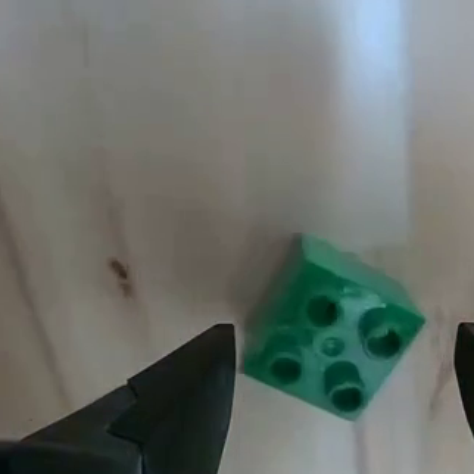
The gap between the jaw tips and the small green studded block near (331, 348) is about 0.3 centimetres.
